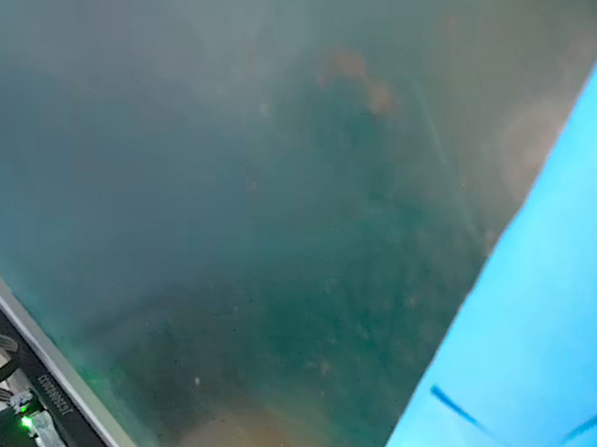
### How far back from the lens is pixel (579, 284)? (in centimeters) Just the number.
6.1

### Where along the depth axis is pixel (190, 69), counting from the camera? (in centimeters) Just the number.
11.6

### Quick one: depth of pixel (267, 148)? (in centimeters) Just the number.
10.6

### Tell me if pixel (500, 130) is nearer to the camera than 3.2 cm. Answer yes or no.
No

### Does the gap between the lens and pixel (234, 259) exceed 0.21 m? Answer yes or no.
No

